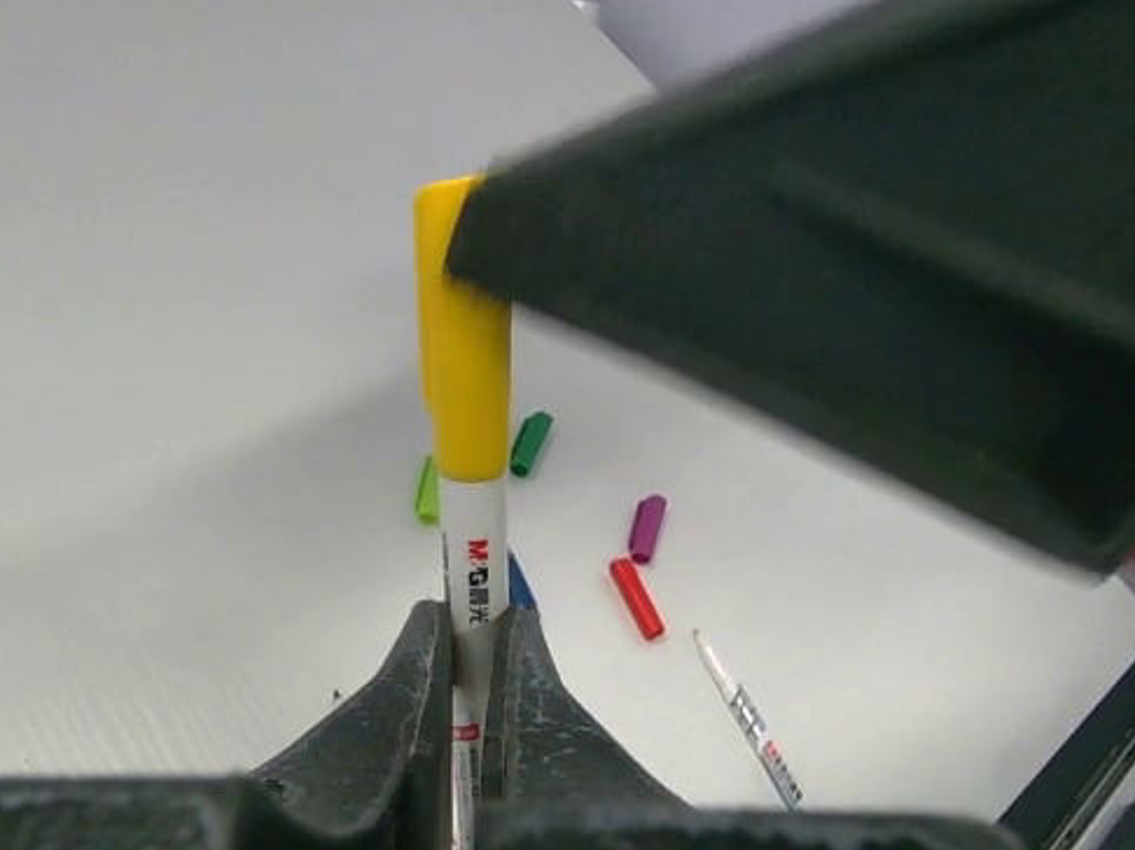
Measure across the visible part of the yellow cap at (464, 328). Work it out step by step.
Actual span ≈ 1.1 cm
Endpoints: (421, 331), (508, 327)
Span in the image = √((508 - 421)² + (331 - 327)²) = 87 px
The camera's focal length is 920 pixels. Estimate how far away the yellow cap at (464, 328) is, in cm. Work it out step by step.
Depth = focal length · actual span / span in the image = 920 · 1.1 / 87 = 11.6 cm
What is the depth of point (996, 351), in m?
0.10
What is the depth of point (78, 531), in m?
0.37
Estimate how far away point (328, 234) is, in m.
0.52
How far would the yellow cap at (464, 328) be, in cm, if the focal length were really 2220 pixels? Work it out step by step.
Depth = focal length · actual span / span in the image = 2220 · 1.1 / 87 = 28.1 cm
